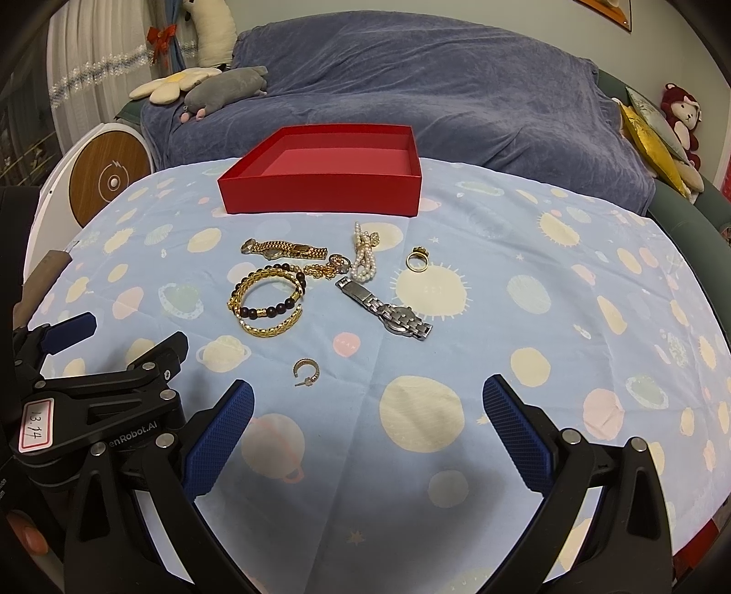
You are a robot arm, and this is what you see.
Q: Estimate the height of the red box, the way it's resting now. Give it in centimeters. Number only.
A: 4.8
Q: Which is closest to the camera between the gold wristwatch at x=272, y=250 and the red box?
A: gold wristwatch
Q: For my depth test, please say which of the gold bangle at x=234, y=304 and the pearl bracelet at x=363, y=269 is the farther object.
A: pearl bracelet
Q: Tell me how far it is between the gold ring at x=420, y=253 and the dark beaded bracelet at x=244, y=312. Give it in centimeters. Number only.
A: 16.3
